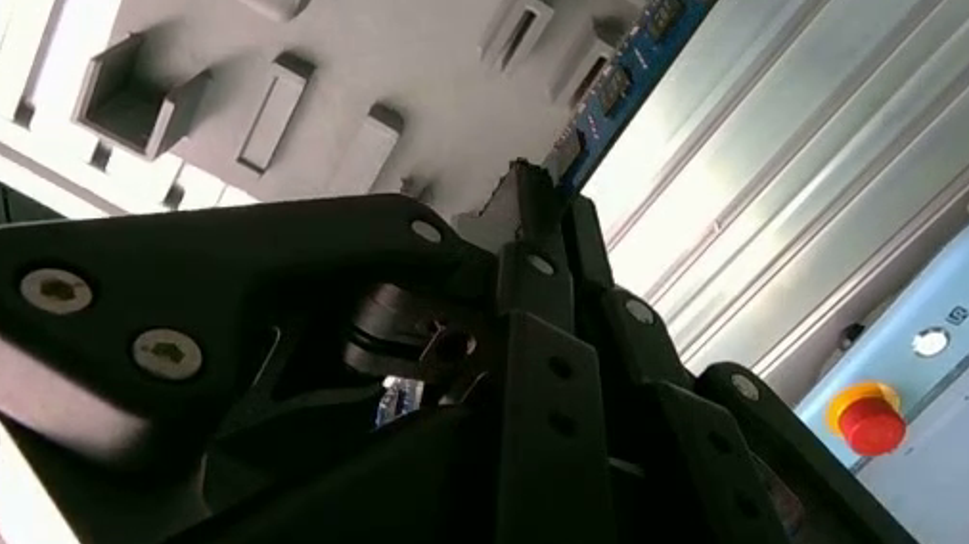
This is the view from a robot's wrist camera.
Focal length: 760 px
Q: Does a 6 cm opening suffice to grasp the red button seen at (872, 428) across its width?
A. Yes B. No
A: A. Yes
